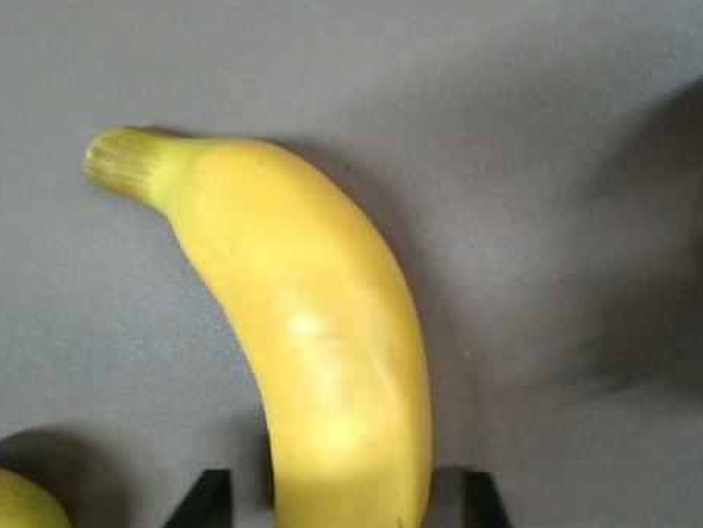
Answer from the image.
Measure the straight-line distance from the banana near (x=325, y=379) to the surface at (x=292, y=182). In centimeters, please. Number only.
4.3
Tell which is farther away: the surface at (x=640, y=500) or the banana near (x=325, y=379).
surface at (x=640, y=500)
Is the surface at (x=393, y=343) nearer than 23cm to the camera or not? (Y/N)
Y
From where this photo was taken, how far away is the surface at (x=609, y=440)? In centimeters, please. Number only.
14.5
